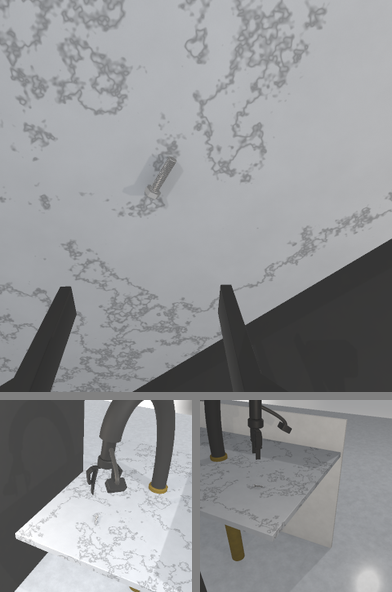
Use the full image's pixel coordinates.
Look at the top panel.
Q: how far ahead along the gripper direction is the bolt at (160, 179)
Roughly is fine.
A: I'd say 0.13 m.
